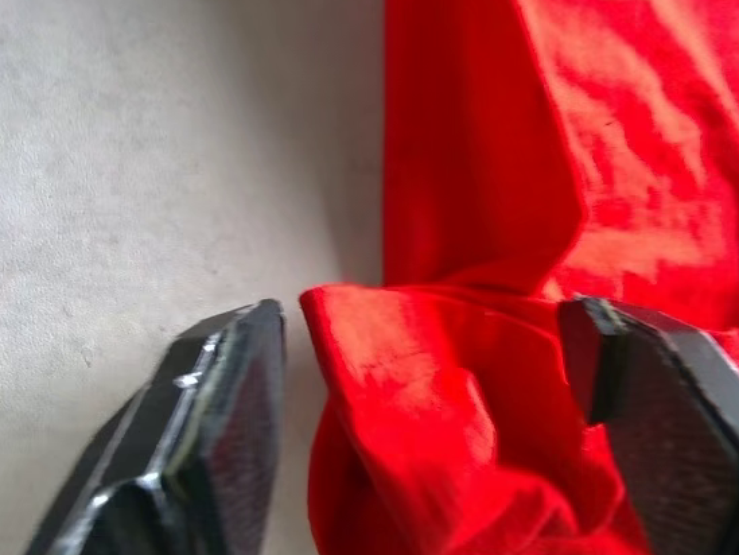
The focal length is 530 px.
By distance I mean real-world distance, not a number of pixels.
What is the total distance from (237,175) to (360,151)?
3.0cm

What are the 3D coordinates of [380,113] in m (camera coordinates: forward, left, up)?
(0.130, -0.003, 0.041)

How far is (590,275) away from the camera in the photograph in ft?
0.450

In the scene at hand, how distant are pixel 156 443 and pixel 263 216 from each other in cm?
7.0

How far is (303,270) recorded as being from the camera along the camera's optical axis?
12.6 centimetres

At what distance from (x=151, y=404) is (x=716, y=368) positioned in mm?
74

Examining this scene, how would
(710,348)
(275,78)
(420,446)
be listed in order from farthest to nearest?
(275,78), (420,446), (710,348)

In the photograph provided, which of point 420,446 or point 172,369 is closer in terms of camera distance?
point 172,369

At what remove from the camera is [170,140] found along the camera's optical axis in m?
0.117

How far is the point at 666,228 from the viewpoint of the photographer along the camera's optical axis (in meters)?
0.147

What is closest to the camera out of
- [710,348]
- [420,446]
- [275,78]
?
[710,348]

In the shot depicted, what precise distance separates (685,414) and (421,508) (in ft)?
0.146

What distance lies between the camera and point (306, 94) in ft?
0.407

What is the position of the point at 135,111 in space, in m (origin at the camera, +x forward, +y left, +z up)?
(0.114, 0.051, 0.036)

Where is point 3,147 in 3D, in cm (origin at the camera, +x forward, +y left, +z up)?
(10.8, 7.6, 2.7)

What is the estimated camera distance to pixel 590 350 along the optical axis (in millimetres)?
88

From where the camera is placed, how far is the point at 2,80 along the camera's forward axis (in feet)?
0.349

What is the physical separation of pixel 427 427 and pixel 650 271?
0.283 feet

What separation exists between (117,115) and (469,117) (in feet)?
0.262

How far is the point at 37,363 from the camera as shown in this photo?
0.378 feet

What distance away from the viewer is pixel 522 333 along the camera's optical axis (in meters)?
0.118

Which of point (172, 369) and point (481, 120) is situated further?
point (481, 120)

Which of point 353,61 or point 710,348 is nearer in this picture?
point 710,348
